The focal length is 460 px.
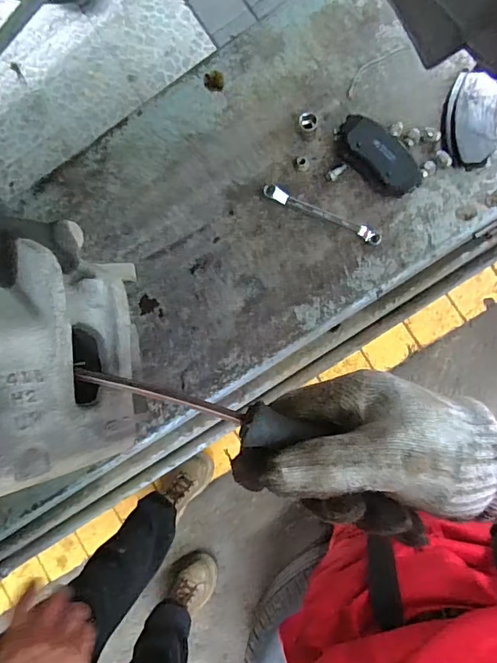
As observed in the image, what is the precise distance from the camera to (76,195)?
2.700ft

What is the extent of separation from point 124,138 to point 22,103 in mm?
1152

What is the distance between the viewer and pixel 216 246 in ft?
2.47

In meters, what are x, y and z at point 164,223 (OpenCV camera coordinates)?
(-0.137, -0.175, 0.771)

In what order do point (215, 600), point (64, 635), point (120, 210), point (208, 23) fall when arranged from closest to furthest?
point (64, 635) → point (120, 210) → point (215, 600) → point (208, 23)

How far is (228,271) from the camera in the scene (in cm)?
74.5

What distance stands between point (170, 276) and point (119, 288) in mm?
495

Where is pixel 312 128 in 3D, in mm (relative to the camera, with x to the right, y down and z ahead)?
(98, -307, 721)

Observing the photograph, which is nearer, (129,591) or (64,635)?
(64,635)

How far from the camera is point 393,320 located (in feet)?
2.71

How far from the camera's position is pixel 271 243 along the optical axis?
73.7cm

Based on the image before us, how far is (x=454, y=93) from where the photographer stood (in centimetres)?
70.5

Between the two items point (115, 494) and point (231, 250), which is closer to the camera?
point (231, 250)

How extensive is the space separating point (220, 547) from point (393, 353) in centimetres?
78.7

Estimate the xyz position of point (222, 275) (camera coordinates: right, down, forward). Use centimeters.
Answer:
(-4.1, -8.7, 74.6)

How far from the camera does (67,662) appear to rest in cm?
47.9

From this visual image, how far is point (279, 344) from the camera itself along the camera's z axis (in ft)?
2.35

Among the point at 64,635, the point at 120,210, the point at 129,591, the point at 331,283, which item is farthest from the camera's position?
the point at 129,591

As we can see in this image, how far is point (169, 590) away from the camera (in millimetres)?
1321

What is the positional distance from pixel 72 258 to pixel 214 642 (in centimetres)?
146.0

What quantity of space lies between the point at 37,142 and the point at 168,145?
1.12 metres

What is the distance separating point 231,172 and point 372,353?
80.6 cm

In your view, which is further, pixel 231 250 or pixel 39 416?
pixel 231 250
